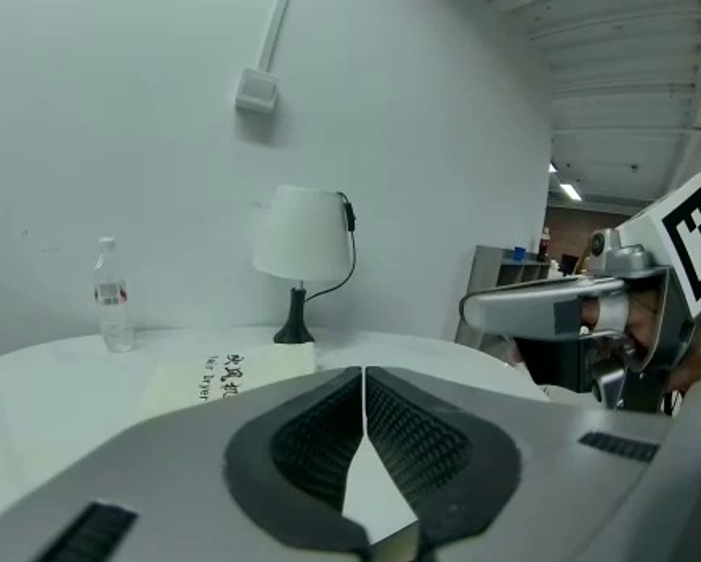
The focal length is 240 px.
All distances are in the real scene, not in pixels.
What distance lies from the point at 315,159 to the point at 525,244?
4.934ft

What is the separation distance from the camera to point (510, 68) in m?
0.886

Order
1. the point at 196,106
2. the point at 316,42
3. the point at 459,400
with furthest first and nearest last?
the point at 316,42, the point at 196,106, the point at 459,400

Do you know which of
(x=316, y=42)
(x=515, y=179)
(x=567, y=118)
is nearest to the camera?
(x=316, y=42)

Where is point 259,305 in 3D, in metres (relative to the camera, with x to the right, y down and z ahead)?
(-0.244, 0.069, 0.628)

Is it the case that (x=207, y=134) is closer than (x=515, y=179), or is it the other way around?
(x=207, y=134)

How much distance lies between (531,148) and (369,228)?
135.9cm

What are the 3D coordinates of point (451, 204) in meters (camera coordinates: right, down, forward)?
(0.407, -0.302, 0.888)

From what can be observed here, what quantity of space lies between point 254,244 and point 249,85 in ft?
1.231

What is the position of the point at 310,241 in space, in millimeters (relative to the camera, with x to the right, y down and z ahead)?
(-75, -72, 439)

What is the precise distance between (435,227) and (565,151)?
362.7cm

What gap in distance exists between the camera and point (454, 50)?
2.227 ft

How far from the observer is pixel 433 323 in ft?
3.388

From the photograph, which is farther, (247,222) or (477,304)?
(247,222)

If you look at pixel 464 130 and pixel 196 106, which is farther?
pixel 464 130

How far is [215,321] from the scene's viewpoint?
582mm

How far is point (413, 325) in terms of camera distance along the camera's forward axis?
0.959 metres

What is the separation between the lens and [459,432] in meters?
0.058

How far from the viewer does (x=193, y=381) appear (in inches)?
11.86

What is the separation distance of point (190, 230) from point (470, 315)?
0.580 meters

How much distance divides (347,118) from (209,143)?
0.372 metres

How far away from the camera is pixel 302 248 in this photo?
0.437m

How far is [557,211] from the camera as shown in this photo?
3.890 m
